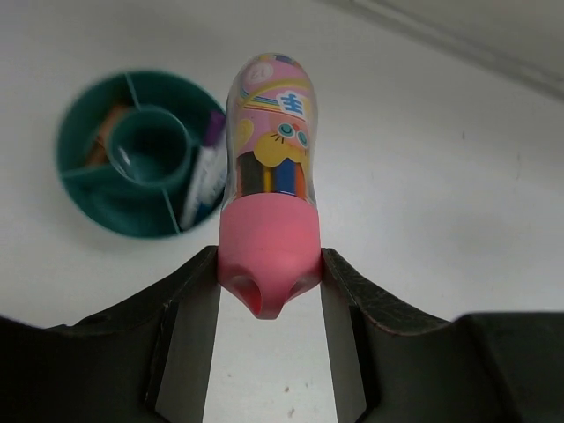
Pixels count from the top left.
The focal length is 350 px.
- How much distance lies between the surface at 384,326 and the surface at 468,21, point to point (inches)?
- 23 in
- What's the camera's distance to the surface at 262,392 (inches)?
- 15 in
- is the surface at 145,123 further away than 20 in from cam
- no
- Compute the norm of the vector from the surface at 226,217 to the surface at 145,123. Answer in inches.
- 8 in
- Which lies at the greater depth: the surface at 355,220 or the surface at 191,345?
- the surface at 355,220
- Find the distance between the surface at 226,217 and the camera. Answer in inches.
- 6 in
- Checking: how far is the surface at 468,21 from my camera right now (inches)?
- 20 in
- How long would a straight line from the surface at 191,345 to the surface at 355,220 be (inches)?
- 14 in
